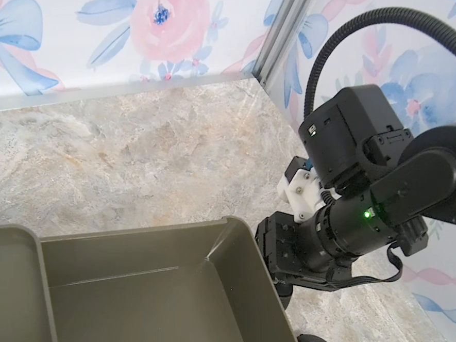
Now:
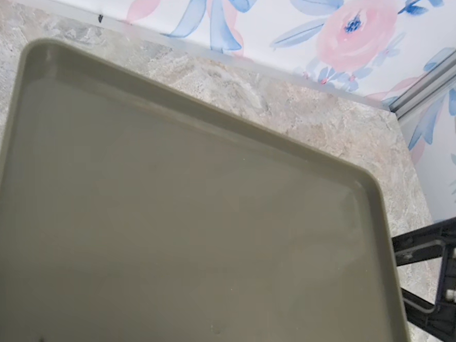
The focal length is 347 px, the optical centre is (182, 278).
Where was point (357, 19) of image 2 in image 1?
[161, 8]
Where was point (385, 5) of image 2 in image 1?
out of view
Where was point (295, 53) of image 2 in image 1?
[119, 63]
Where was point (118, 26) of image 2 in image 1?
out of view
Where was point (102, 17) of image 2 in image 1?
out of view
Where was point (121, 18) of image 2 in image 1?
out of view
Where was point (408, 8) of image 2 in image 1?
out of view
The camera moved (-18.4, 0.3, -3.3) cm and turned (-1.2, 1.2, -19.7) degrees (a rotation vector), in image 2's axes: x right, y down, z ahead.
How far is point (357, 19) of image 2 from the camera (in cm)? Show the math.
In image 1: (161, 8)
Lens distortion: small, but non-square pixels can throw off triangulation
Depth by eye ~ 53.9 cm
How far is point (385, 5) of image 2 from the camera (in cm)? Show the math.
In image 1: out of view, so can't triangulate
Depth by eye ~ 52.8 cm
